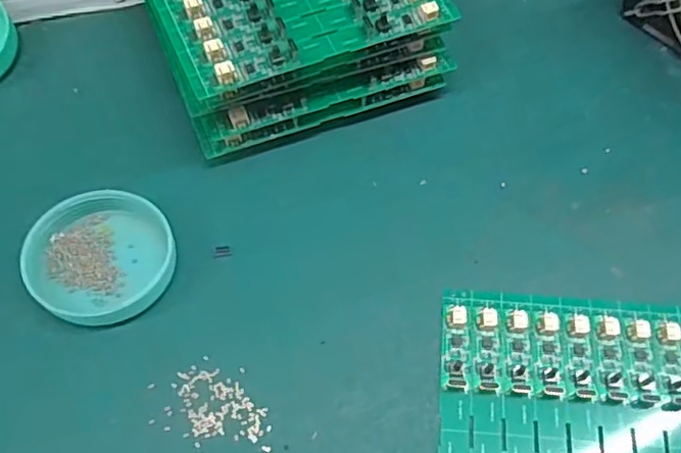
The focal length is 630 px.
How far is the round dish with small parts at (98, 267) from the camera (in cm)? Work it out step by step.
Opposite edges: (19, 259), (177, 259)
Physical size ≈ 7.4 cm
Apparent size = 177 − 19 = 158 px
Depth = focal length × physical size / apparent size = 630 × 7.4 / 158 = 29.5 cm
